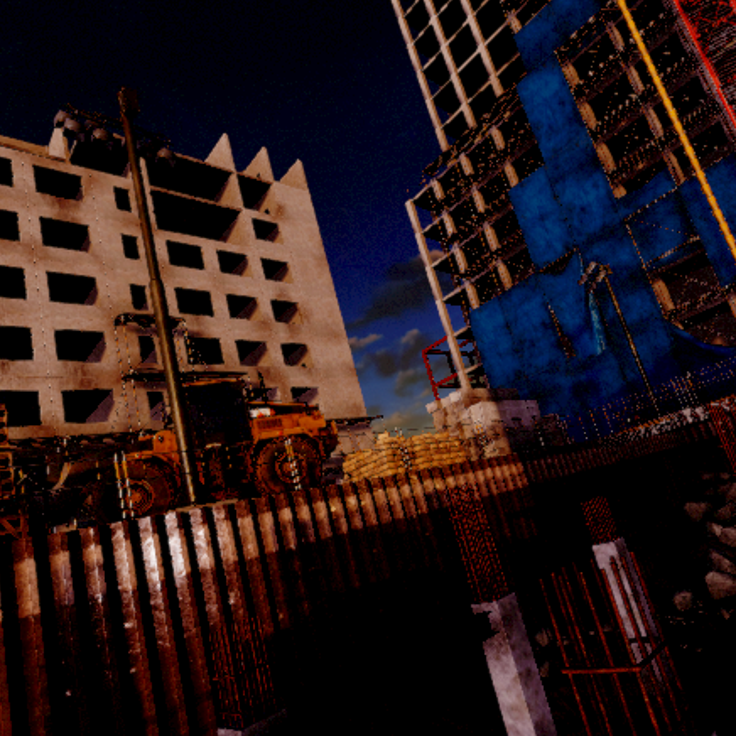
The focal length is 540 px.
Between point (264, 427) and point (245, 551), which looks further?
point (264, 427)

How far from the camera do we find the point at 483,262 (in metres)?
50.7

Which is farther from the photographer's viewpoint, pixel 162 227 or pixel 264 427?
pixel 162 227

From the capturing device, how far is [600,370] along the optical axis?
4092 cm

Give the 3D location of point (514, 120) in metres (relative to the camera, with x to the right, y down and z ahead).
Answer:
(13.82, -23.00, 50.82)

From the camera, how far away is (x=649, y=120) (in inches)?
1592

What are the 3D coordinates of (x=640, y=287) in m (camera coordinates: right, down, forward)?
(20.24, -5.89, 38.80)

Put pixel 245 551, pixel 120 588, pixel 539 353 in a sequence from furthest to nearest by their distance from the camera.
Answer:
1. pixel 539 353
2. pixel 245 551
3. pixel 120 588

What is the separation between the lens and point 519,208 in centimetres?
4684

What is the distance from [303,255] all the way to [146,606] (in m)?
43.9

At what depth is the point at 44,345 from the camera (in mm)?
34268

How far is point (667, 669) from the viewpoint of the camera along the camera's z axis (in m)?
12.0

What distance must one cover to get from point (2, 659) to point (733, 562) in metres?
23.1

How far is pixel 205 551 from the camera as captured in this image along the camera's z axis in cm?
1110

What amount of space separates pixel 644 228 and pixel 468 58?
3637 centimetres

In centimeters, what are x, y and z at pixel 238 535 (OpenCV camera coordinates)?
(-275, 366, 1178)

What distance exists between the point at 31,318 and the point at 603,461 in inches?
1316

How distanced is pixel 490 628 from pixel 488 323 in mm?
41506

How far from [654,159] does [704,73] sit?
239 inches

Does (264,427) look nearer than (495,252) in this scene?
Yes

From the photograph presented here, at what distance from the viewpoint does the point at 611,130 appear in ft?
153

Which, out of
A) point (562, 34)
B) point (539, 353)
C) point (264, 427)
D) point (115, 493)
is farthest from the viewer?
point (562, 34)

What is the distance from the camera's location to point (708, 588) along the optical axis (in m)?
18.9
